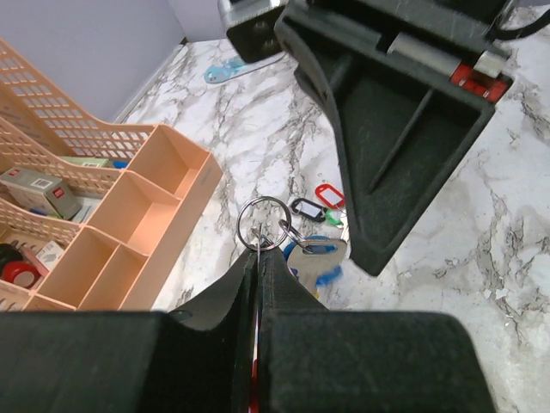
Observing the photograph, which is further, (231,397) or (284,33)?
(284,33)

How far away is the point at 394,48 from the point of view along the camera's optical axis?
136 mm

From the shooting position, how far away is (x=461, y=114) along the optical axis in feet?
0.430

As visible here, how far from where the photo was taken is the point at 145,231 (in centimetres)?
42.2

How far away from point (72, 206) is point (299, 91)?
38.9 cm

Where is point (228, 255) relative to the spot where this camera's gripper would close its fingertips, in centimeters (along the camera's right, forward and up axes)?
(-5.2, 24.8, -3.4)

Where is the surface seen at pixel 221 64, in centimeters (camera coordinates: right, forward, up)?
(-11.4, 67.3, 29.3)

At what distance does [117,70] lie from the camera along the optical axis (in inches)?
26.43

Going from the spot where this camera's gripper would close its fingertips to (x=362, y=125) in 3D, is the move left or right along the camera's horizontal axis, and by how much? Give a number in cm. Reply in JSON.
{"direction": "right", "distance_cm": 4.4}

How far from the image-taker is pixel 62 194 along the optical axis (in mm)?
469

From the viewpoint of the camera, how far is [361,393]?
0.029m

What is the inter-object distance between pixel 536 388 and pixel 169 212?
40.0 centimetres

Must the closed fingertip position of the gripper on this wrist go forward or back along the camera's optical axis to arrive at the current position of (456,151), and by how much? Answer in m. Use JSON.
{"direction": "back", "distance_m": 0.020}

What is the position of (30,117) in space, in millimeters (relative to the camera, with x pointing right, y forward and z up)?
(-389, 523, 147)

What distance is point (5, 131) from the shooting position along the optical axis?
0.421 metres

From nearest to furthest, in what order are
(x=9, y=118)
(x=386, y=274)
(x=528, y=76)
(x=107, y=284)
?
(x=386, y=274) < (x=107, y=284) < (x=528, y=76) < (x=9, y=118)

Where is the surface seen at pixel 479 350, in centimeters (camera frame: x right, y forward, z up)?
(16.5, 27.3, -11.4)

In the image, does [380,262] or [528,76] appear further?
[528,76]

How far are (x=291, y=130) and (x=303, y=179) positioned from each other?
4.02 inches

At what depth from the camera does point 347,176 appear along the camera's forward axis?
0.146 meters

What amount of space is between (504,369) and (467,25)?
0.260 m

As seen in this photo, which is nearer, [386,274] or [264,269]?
[264,269]

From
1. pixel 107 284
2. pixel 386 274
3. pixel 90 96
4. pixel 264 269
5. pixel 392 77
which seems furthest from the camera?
pixel 90 96

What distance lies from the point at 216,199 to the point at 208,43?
473 millimetres

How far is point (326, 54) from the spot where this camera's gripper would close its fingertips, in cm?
9.3

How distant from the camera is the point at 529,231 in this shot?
31.8cm

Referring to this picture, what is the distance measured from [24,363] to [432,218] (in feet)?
1.224
